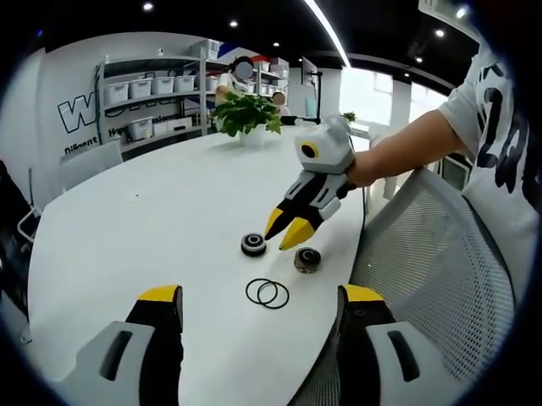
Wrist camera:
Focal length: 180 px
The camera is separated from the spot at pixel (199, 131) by 2.7 m.
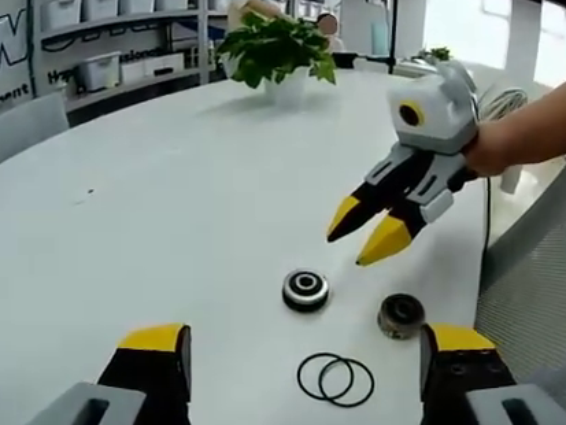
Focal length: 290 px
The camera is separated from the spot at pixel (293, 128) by 0.7 m.
